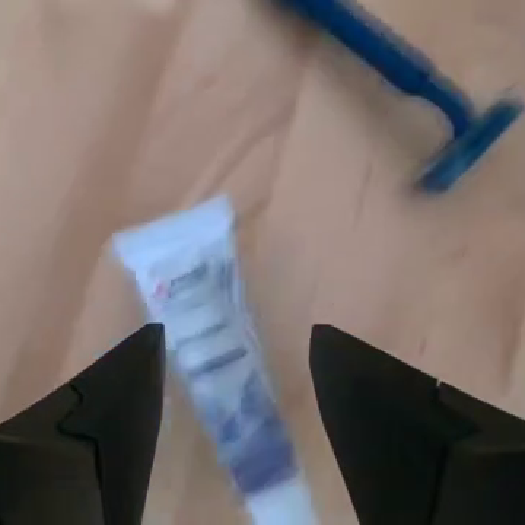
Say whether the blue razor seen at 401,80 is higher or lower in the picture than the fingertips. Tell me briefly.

In the picture, the blue razor seen at 401,80 appears higher than the fingertips.

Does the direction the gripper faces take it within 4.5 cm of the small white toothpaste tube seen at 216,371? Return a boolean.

True

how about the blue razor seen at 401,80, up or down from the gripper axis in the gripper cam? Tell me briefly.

Nudge it up.

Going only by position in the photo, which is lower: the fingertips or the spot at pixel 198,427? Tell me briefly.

In the photo, the spot at pixel 198,427 appears lower than the fingertips.

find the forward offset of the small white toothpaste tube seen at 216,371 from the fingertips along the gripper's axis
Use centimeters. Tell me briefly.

I'd say 2.2 cm.

